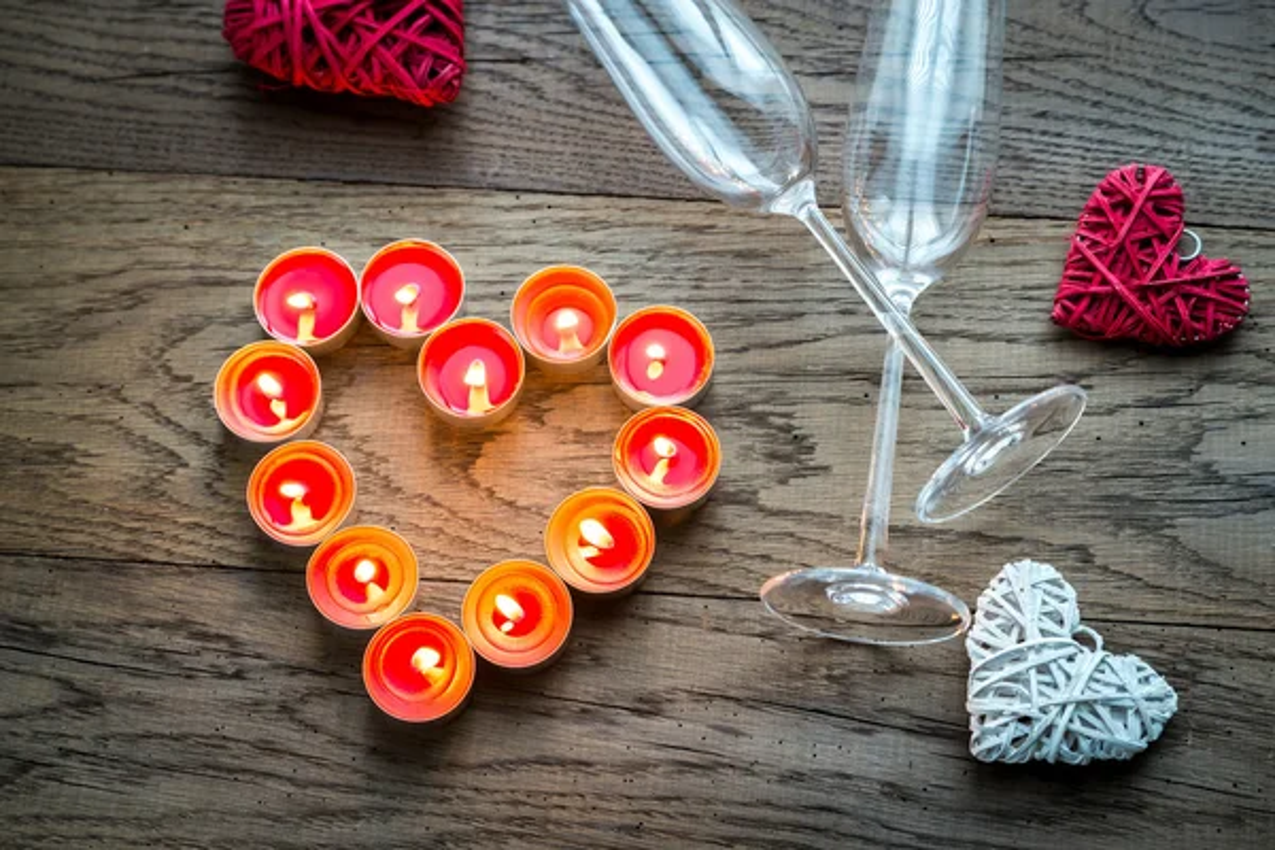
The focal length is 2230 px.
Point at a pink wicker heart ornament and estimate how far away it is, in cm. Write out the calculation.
Pixel: (1144, 268)
Edge pixels: (1084, 205), (1212, 338)
Size in the image = sqrt((1212 - 1084)^2 + (338 - 205)^2) = 185 px
Physical size: about 6.5 cm
Distance from the camera = focal length * physical size / size in the image = 2230 * 6.5 / 185 = 78.4 cm
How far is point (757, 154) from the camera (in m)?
0.72
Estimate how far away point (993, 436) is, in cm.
71.4
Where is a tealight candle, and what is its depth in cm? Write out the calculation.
Pixel: (419, 668)
Edge pixels: (364, 653), (472, 685)
Size in the image = sqrt((472 - 364)^2 + (685 - 653)^2) = 113 px
Physical size: about 3.9 cm
Distance from the camera = focal length * physical size / size in the image = 2230 * 3.9 / 113 = 77.0 cm
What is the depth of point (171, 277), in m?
0.82
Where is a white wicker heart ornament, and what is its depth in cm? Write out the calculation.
Pixel: (1055, 678)
Edge pixels: (978, 606), (1137, 753)
Size in the image = sqrt((1137 - 978)^2 + (753 - 606)^2) = 217 px
Physical size: about 7.2 cm
Distance from the camera = focal length * physical size / size in the image = 2230 * 7.2 / 217 = 74.0 cm
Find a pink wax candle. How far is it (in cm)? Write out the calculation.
Pixel: (411, 292)
Edge pixels: (377, 334), (443, 249)
Size in the image = sqrt((443 - 377)^2 + (334 - 249)^2) = 108 px
Physical size: about 3.9 cm
Distance from the camera = focal length * physical size / size in the image = 2230 * 3.9 / 108 = 80.5 cm
